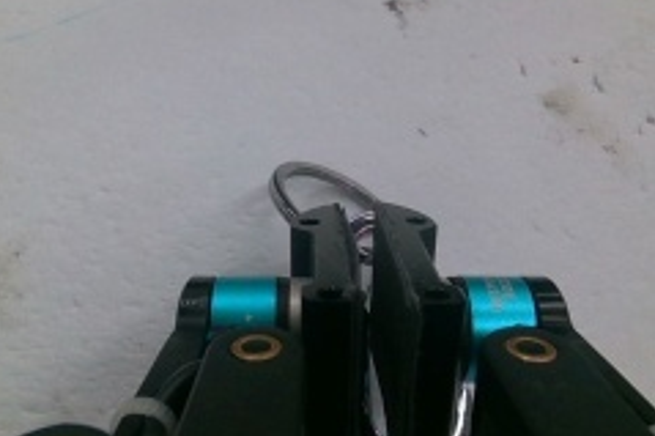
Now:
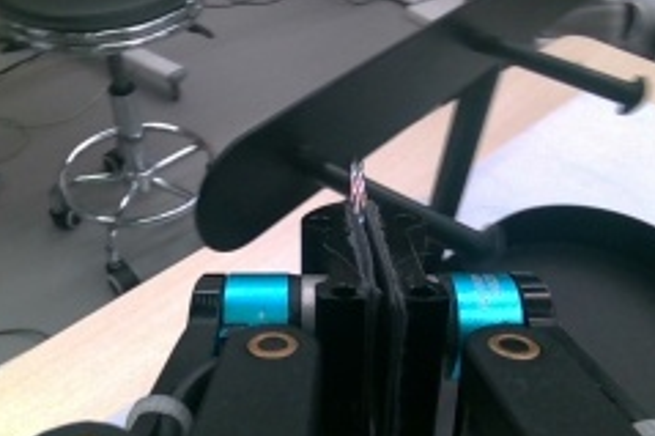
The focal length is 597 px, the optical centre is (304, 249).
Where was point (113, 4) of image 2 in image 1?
out of view
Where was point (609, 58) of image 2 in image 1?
out of view
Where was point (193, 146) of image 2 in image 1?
out of view
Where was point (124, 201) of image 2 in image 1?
out of view
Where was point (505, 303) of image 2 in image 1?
on the gripper
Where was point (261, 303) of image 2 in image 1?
moved
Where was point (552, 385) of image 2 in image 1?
on the gripper
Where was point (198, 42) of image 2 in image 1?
out of view
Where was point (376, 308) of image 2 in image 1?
on the gripper
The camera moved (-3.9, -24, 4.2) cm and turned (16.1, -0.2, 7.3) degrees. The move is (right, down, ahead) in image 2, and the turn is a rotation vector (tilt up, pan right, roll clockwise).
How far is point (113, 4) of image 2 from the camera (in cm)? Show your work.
Same point in image 1: out of view, so can't triangulate
Estimated depth ≈ 83.7 cm
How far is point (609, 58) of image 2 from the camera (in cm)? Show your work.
Same point in image 1: out of view, so can't triangulate
Estimated depth ≈ 55.1 cm
